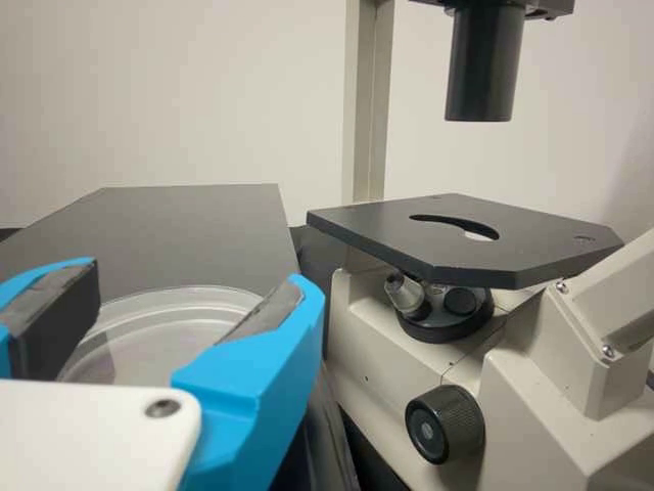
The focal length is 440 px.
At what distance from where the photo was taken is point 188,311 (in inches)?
8.83

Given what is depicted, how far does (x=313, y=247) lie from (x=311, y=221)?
414mm

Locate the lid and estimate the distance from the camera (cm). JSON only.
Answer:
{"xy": [162, 327], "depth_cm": 21.9}

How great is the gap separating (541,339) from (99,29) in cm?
95.6

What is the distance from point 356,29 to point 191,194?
0.981 feet

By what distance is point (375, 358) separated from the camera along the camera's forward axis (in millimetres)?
376

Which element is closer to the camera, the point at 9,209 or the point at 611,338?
the point at 611,338

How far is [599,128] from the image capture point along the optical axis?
490 mm

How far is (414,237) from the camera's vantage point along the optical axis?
308 mm

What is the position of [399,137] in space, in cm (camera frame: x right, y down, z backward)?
(12.6, -18.9, -78.6)

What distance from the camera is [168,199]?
55.1 cm

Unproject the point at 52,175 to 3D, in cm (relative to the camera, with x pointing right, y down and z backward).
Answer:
(-59.2, -14.8, -96.9)

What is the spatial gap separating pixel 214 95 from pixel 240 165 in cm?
14.4

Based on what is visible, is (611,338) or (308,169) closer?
(611,338)

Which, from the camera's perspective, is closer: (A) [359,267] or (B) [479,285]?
(B) [479,285]

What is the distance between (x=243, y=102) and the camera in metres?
0.897

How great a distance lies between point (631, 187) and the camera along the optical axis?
470 mm

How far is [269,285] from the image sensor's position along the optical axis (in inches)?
11.34
